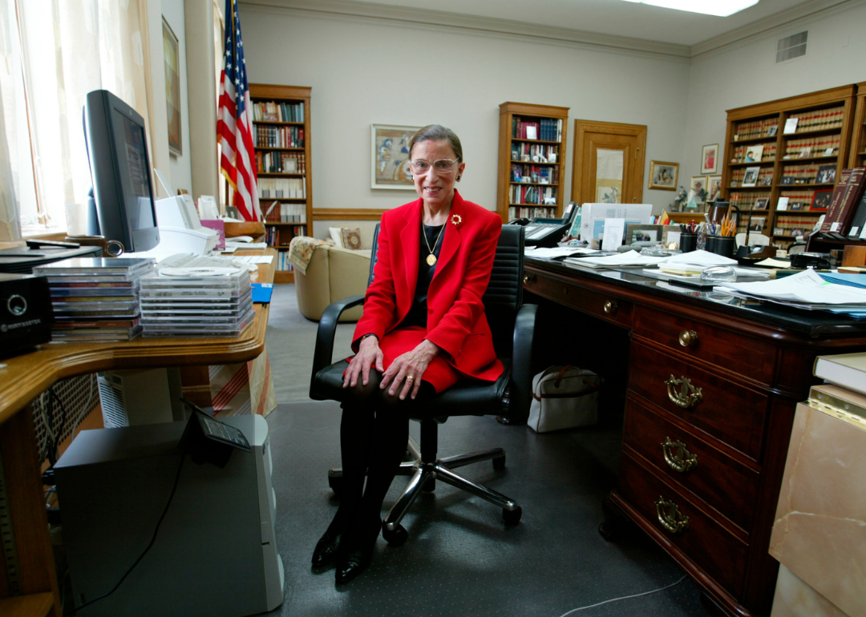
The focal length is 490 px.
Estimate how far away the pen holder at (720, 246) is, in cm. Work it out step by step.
Edges: (705, 245), (735, 245)
Actual size parallel to the image plane ≈ 11.4 cm
Apparent size = 735 − 705 = 30 px
Depth = focal length × actual size / apparent size = 490 × 11.4 / 30 = 186.2 cm
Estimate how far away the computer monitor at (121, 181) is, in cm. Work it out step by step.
Edges: (107, 90), (130, 252)
Actual size parallel to the image plane ≈ 39.8 cm
Apparent size = √((130 − 107)² + (252 − 90)²) = 164 px
Depth = focal length × actual size / apparent size = 490 × 39.8 / 164 = 118.9 cm
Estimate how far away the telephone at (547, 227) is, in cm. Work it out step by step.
Edges: (510, 223), (575, 203)
Actual size parallel to the image plane ≈ 35.2 cm
Apparent size = √((575 − 510)² + (223 − 203)²) = 68 px
Depth = focal length × actual size / apparent size = 490 × 35.2 / 68 = 253.6 cm
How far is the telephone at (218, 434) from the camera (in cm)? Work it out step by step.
Edges: (180, 398), (250, 450)
Actual size parallel to the image plane ≈ 18.9 cm
Apparent size = √((250 − 180)² + (450 − 398)²) = 87 px
Depth = focal length × actual size / apparent size = 490 × 18.9 / 87 = 106.4 cm
